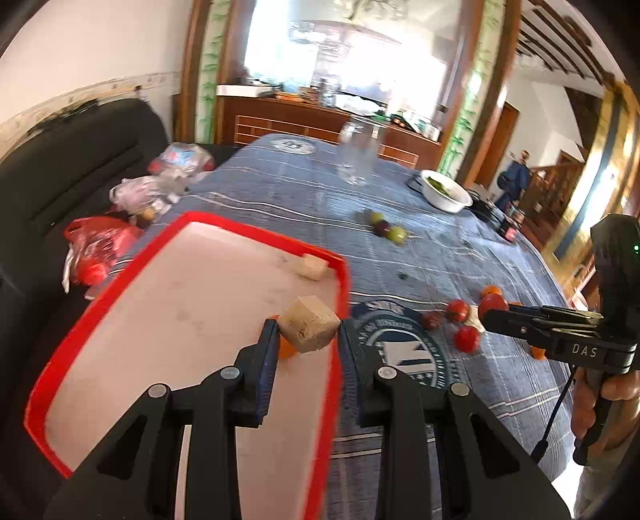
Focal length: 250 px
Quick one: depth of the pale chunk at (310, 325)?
10.5cm
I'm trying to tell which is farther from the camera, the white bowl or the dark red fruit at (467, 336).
the white bowl
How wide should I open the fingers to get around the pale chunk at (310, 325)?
2.5cm
